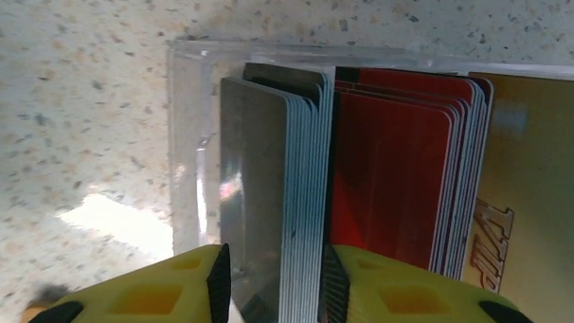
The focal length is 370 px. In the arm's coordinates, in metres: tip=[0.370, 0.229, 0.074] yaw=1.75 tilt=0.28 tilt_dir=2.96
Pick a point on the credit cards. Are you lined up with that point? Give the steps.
Credit cards: at (299, 159)
Spot straight below the gripper: (275, 249)
Gap right in the picture ≈ 0.006 m
Gap up in the picture ≈ 0.024 m
Picture right, in the arm's axes = (cos(yaw), sin(yaw)) = (cos(1.75), sin(1.75)) = (-0.178, 0.984)
Picture up, in the arm's axes = (-sin(yaw), cos(yaw)) = (-0.984, -0.178)
Move = gap right * picture right + gap up * picture up = 0.006 * (-0.178, 0.984) + 0.024 * (-0.984, -0.178) = (-0.025, 0.002) m
Target = tip + move = (0.370, 0.229) + (-0.025, 0.002) = (0.345, 0.231) m
Distance to move = sqrt((-0.025)^2 + 0.002^2) = 0.025 m
Lined up (within 0.02 m)? 0.025 >= 0.02, so no
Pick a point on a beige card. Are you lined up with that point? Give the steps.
Beige card: at (527, 188)
Spot straight below the gripper: (275, 249)
Gap right in the picture ≈ 0.065 m
Gap up in the picture ≈ 0.016 m
Picture right, in the arm's axes = (cos(yaw), sin(yaw)) = (cos(1.75), sin(1.75)) = (-0.178, 0.984)
Picture up, in the arm's axes = (-sin(yaw), cos(yaw)) = (-0.984, -0.178)
Move = gap right * picture right + gap up * picture up = 0.065 * (-0.178, 0.984) + 0.016 * (-0.984, -0.178) = (-0.027, 0.061) m
Target = tip + move = (0.370, 0.229) + (-0.027, 0.061) = (0.343, 0.290) m
Distance to move = sqrt((-0.027)^2 + 0.061^2) = 0.067 m
Lined up (within 0.02 m)? 0.067 >= 0.02, so no
